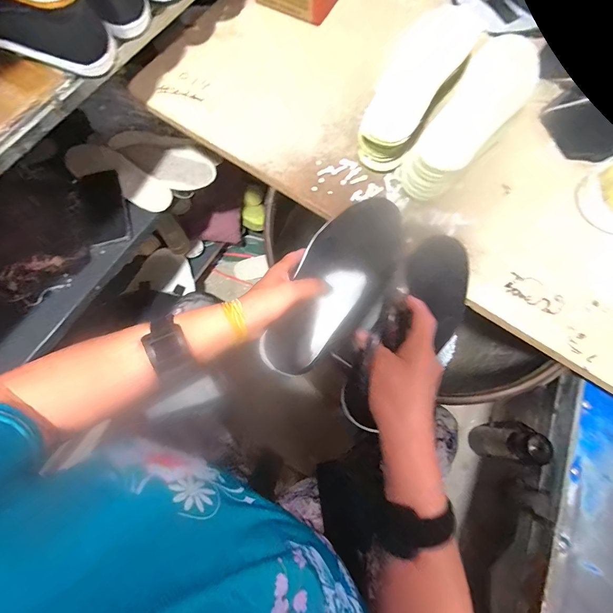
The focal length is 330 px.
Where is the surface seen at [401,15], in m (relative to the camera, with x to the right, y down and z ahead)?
(0.172, -0.527, 0.604)

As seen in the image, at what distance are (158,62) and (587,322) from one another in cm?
76.5

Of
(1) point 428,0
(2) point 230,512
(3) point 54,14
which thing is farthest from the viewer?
(1) point 428,0

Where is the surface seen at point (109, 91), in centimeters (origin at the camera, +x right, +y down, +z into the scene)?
(-42.3, -46.1, 71.5)

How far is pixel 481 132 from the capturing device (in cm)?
46.7

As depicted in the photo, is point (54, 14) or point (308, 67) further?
point (308, 67)

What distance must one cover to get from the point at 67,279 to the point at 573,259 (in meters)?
0.857

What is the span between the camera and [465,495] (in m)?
0.922

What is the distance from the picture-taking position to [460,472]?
0.958 meters

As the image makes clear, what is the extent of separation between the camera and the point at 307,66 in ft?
2.006

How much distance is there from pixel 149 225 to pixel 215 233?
1.047 ft

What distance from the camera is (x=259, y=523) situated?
25.0cm

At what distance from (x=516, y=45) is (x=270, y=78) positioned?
1.280 ft

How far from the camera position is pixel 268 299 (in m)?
0.348

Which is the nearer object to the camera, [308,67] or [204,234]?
[308,67]

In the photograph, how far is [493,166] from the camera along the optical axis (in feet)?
1.579

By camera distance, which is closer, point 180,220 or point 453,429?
point 453,429

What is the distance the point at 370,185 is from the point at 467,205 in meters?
0.139

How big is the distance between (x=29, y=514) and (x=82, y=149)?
2.630 feet

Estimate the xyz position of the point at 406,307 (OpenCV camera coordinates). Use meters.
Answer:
(0.096, 0.001, 0.319)

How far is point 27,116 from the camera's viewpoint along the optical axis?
1.368 feet

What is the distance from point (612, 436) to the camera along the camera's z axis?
0.432m

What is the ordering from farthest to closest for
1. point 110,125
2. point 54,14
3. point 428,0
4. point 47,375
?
point 110,125, point 428,0, point 54,14, point 47,375
